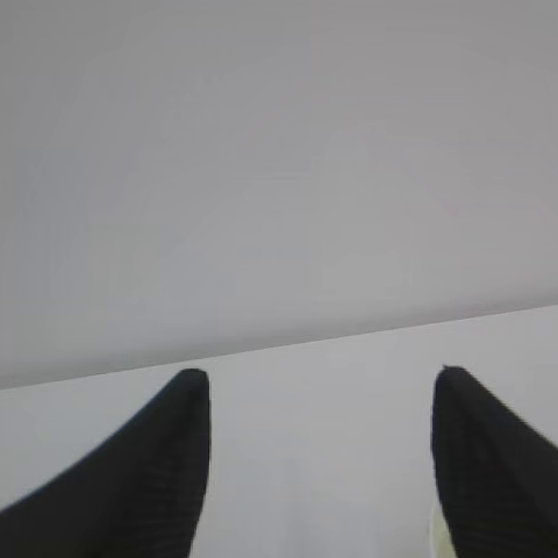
Prompt: I'm trying to aim at the cup located at x=437, y=538 — tell me the sideways and up/down shift.
Response: Approximately 55mm right and 139mm down.

Prompt: In gripper-forward terms, how far away is the cup located at x=437, y=538 from the tips?
Response: 98mm.

